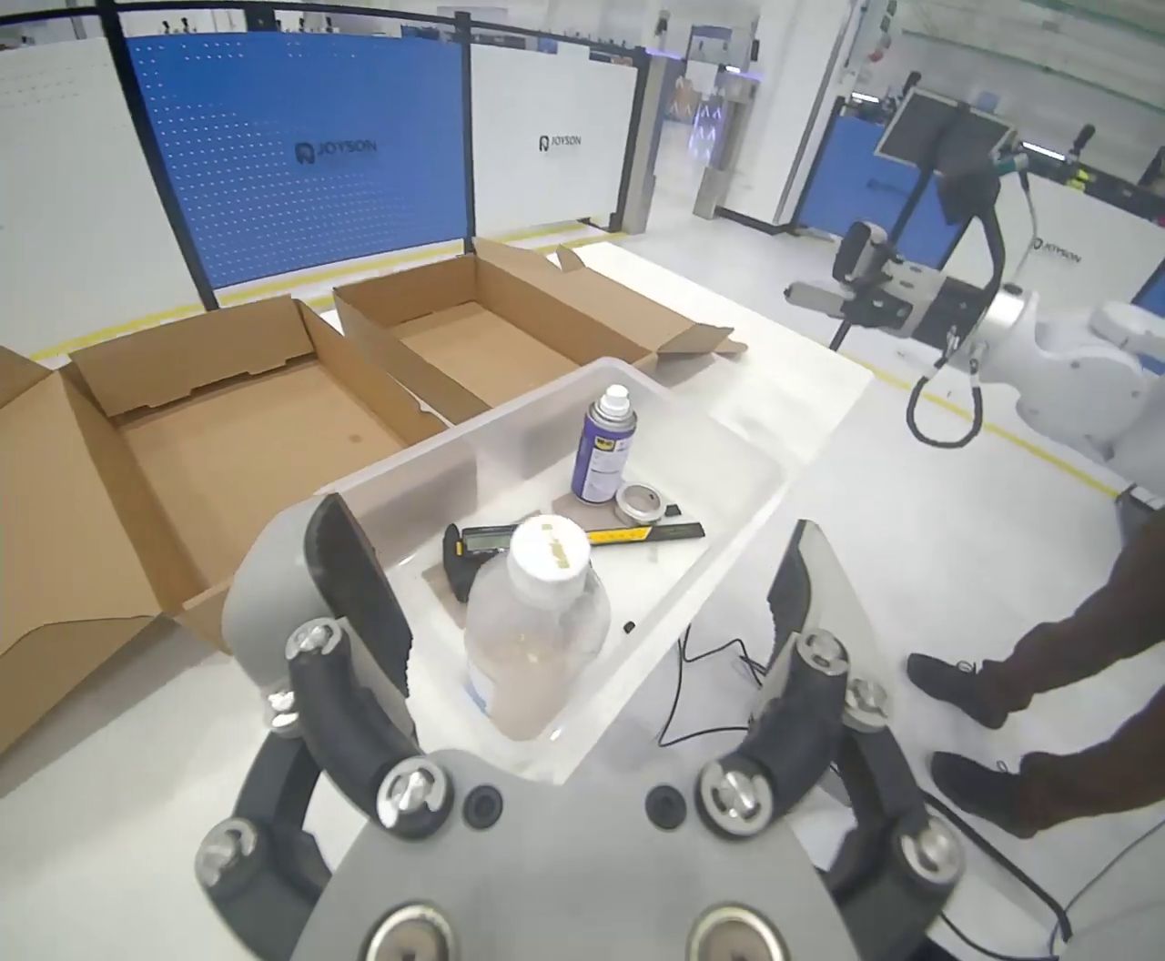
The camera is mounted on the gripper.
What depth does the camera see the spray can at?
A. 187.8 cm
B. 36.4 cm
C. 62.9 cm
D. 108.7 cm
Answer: B. 36.4 cm
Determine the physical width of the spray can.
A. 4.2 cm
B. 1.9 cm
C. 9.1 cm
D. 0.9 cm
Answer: A. 4.2 cm
